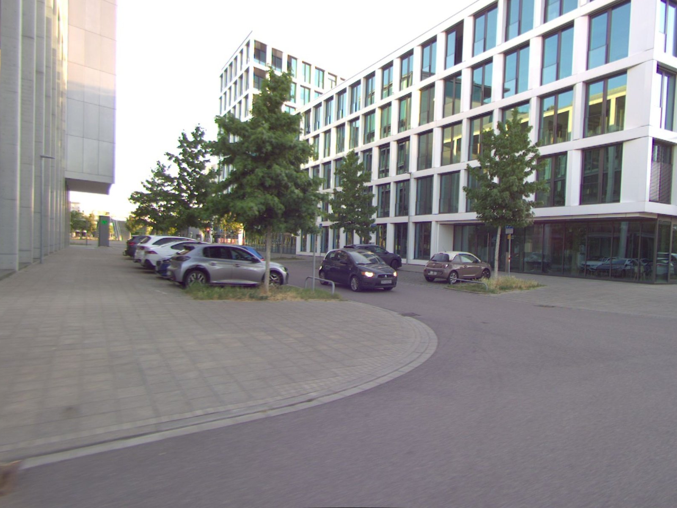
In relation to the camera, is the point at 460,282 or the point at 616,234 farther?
the point at 616,234

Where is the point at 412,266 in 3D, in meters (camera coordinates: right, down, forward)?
(4.87, 0.78, 26.80)

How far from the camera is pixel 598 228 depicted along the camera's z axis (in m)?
50.8

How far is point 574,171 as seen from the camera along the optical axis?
21918 mm

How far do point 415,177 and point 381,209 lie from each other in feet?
15.9

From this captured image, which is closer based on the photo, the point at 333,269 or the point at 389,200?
the point at 333,269

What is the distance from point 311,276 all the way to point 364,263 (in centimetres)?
295

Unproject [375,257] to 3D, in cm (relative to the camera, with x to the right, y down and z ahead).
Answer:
(149, 12, 1637)

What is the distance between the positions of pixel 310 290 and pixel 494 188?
908 cm

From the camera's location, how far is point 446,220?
3168 centimetres

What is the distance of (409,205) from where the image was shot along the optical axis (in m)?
33.5

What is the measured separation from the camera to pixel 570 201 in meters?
21.9

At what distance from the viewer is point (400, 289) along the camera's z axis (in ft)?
49.1

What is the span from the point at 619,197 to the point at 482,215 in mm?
7602

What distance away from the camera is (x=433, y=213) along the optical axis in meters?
31.1

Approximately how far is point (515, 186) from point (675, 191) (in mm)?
10143

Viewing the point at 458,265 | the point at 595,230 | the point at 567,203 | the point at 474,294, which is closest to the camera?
the point at 474,294

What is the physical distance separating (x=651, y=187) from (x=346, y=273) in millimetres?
16130

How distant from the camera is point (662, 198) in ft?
66.0

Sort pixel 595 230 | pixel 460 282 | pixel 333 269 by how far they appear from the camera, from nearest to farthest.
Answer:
pixel 333 269 → pixel 460 282 → pixel 595 230

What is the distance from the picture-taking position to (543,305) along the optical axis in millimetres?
12059

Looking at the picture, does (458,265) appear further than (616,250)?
No

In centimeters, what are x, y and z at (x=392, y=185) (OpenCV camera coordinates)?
(473, -568, 3584)
